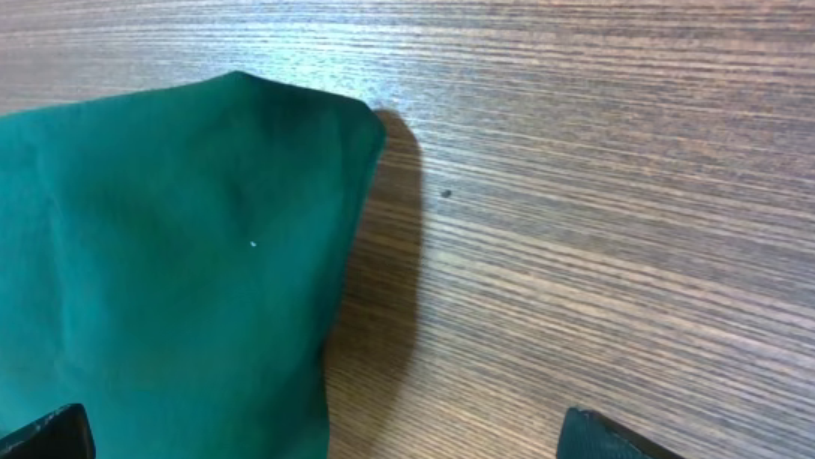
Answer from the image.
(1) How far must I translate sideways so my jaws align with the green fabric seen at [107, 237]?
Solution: Left: 7.9 cm.
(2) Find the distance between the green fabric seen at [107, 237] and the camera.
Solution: Roughly 16.5 cm.
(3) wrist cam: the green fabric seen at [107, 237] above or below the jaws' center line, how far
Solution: Up: 0.7 cm.
